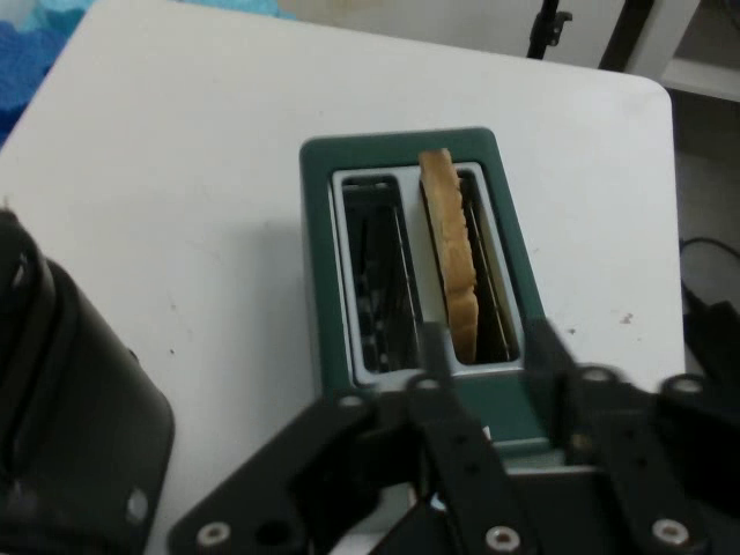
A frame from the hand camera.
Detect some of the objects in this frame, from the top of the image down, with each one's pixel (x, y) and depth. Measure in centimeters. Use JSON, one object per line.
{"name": "bread slice", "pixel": [439, 178], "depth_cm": 36.8}
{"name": "green toaster", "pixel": [372, 280], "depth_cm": 49.1}

